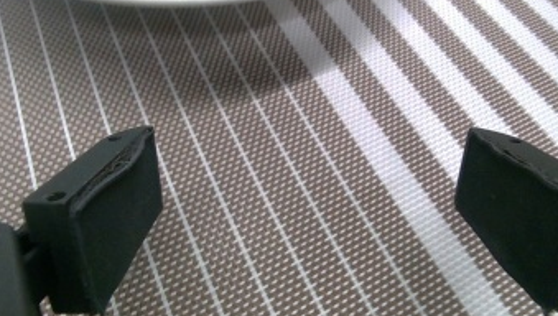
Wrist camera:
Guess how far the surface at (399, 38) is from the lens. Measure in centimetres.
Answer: 14.8 centimetres
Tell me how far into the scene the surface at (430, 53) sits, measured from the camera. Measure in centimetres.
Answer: 14.5 centimetres
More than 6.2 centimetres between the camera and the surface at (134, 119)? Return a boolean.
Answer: True
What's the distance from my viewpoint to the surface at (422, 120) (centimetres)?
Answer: 13.1 centimetres
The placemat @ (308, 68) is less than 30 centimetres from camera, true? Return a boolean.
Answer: True
